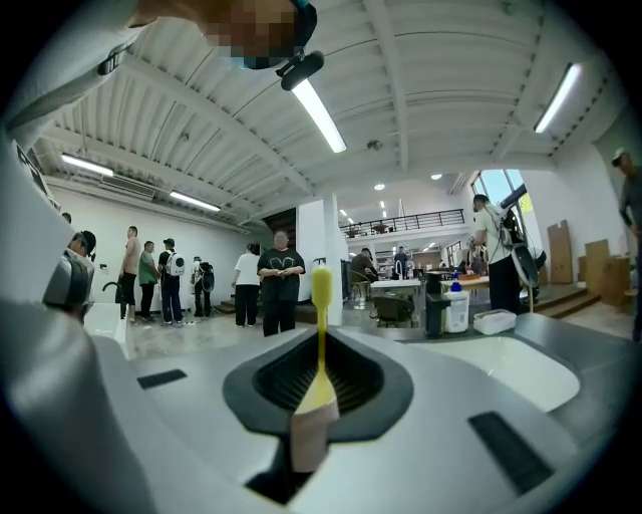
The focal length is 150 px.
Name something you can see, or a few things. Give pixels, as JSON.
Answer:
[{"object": "yellow toothbrush", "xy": [319, 300]}]

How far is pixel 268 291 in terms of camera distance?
1.371 meters

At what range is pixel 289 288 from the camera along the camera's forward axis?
1.384 m
